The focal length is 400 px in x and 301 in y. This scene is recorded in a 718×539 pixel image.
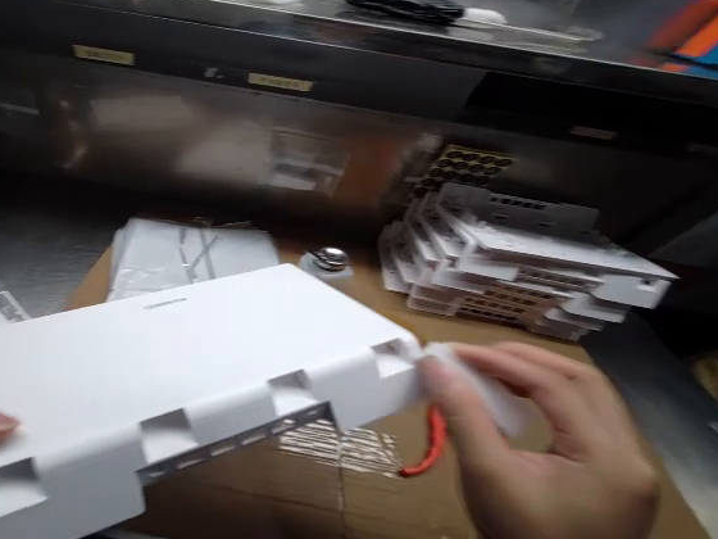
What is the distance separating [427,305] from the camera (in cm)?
62.1

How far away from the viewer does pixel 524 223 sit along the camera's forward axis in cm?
62.8

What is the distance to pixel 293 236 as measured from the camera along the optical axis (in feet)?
2.072

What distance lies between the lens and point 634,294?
23.54 inches

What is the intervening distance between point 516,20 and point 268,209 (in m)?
0.431

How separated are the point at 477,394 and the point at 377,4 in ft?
1.474

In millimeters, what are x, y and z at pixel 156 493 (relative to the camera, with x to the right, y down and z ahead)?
(-158, 233, 318)

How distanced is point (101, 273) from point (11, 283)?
10.8cm

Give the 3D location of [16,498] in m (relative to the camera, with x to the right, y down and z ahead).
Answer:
(-0.132, 0.121, 0.142)

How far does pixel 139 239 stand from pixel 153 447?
0.410 metres

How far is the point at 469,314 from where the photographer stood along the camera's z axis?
25.50 inches

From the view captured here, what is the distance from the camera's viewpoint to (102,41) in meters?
0.432

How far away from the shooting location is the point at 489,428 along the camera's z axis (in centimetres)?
23.1

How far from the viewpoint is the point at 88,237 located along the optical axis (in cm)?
48.3

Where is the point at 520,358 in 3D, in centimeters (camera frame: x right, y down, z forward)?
(7.5, 5.6, 24.9)

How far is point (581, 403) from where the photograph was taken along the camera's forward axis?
23.5cm
